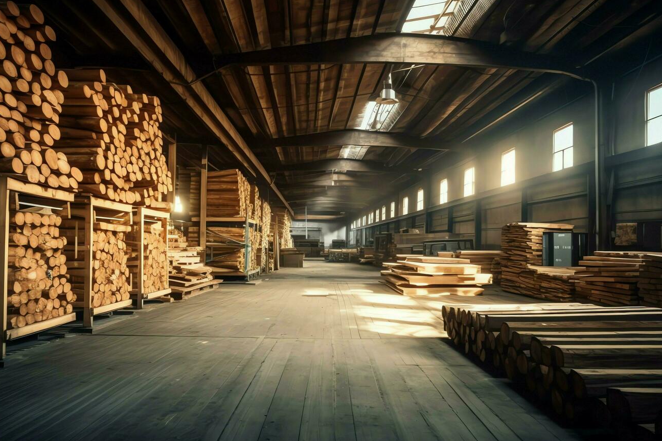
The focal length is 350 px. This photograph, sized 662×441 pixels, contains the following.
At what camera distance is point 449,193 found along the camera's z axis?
1698cm

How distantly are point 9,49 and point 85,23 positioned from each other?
165 centimetres

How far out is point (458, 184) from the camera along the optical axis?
52.7ft

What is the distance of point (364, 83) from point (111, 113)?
19.2 ft

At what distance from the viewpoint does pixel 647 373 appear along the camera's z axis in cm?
235

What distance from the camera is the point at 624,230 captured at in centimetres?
734

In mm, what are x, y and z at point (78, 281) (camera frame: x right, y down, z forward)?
(-3452, 841, 4745)

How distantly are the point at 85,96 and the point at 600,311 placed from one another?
6.94 m

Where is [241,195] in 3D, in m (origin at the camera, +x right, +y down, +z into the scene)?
(-2.88, -0.78, 11.13)

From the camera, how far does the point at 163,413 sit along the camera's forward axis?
2.40 m

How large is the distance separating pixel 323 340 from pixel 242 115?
24.7ft

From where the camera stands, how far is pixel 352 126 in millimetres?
12509

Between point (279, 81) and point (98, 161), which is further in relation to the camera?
point (279, 81)

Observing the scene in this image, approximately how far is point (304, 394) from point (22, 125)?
4.05 meters

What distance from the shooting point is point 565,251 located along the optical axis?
846 cm

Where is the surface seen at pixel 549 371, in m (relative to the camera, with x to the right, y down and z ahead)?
(1.62, 1.12, 2.59)

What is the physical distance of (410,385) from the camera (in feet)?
9.70

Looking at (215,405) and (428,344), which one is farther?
(428,344)

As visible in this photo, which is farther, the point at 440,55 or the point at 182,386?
the point at 440,55

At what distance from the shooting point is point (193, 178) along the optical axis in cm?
1159

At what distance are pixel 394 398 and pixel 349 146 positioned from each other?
1242 cm

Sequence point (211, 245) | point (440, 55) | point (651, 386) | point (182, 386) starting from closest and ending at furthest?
point (651, 386) < point (182, 386) < point (440, 55) < point (211, 245)

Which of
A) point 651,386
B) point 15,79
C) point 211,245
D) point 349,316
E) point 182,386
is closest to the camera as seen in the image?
point 651,386
